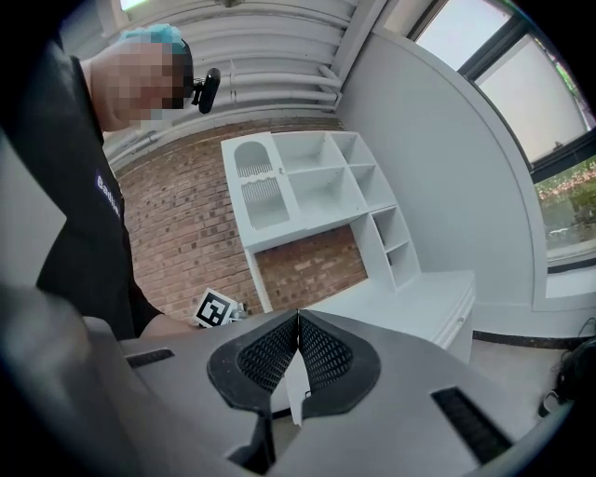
(1) Identify whichever of the spot at pixel (252, 154) and the spot at pixel (179, 181) lies farther from the camera.
[a] the spot at pixel (179, 181) [b] the spot at pixel (252, 154)
Solution: [a] the spot at pixel (179, 181)
(2) Identify whichever of the spot at pixel (415, 212) and the spot at pixel (173, 209) lies farther from the camera.
[a] the spot at pixel (415, 212) [b] the spot at pixel (173, 209)
Solution: [a] the spot at pixel (415, 212)
(3) How far is it from the spot at pixel (252, 154) over to the spot at pixel (422, 214)?
[a] 1276 mm [b] 888 mm
Solution: [a] 1276 mm
(4) Depth of the spot at pixel (384, 240) from the viewer?
[a] 1004 mm [b] 4363 mm [c] 2093 mm
Solution: [a] 1004 mm
(5) Need depth of the spot at pixel (422, 214) from the camera.
[a] 510 mm [b] 890 mm
Solution: [b] 890 mm
